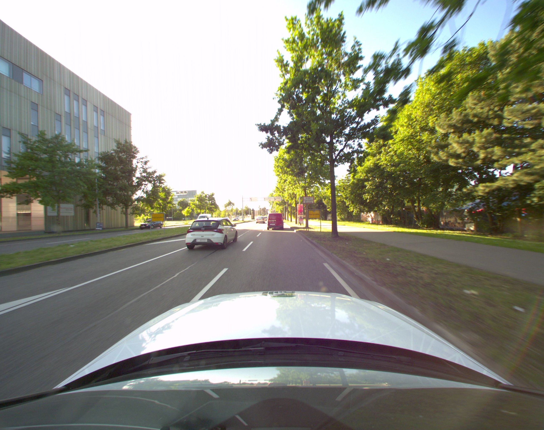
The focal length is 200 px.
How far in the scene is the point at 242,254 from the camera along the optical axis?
7.86 meters

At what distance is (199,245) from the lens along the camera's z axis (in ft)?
26.8

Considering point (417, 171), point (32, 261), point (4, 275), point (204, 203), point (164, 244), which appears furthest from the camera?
point (204, 203)

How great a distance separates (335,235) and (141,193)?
3256cm

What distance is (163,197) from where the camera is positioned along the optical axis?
35939mm

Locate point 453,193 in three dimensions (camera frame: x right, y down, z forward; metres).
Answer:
(12.55, -1.41, 14.40)

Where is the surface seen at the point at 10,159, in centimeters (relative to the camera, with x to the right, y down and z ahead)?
(-2983, -606, 2287)

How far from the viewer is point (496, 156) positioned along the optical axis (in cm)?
1060

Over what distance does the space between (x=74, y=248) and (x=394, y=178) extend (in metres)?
22.8

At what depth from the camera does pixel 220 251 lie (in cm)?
866

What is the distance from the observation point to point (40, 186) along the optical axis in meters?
19.7

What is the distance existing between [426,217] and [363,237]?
14.9 m

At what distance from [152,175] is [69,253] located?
29.4 m

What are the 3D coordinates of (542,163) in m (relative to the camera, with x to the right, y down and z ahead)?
(11.93, -2.21, 9.12)

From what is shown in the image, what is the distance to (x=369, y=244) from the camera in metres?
8.65

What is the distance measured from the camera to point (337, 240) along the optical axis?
10.4 metres

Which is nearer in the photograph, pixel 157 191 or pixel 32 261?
pixel 32 261

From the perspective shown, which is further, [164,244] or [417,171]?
[417,171]

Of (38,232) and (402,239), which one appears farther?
(38,232)

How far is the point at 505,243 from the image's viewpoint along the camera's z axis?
7742 mm

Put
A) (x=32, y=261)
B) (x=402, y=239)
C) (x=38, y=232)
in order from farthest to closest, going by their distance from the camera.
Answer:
(x=38, y=232), (x=402, y=239), (x=32, y=261)

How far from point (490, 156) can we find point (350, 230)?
8.68m

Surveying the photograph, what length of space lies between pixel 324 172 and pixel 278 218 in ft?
20.8
